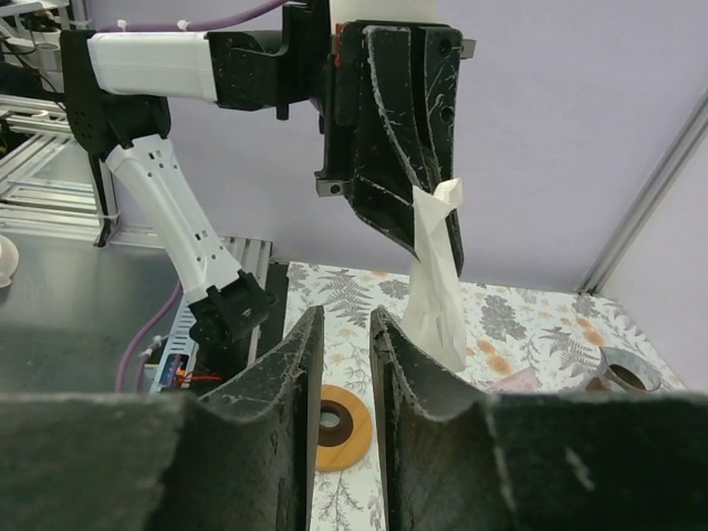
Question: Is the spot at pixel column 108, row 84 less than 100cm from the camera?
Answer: Yes.

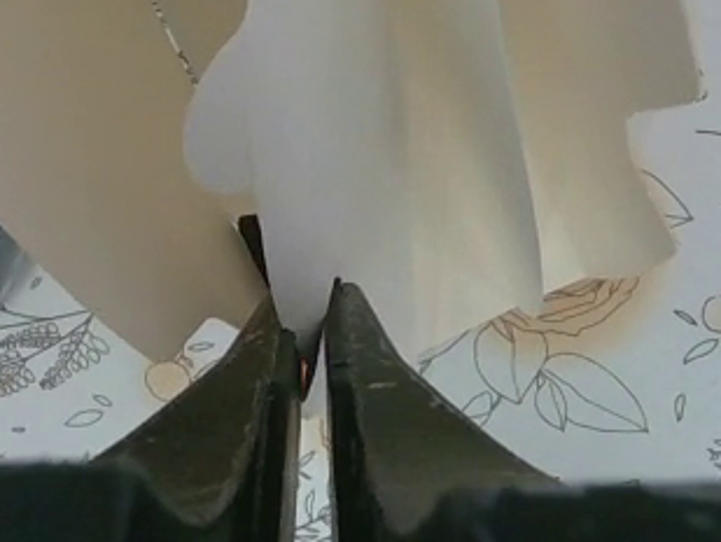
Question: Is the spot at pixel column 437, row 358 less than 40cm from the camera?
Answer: Yes.

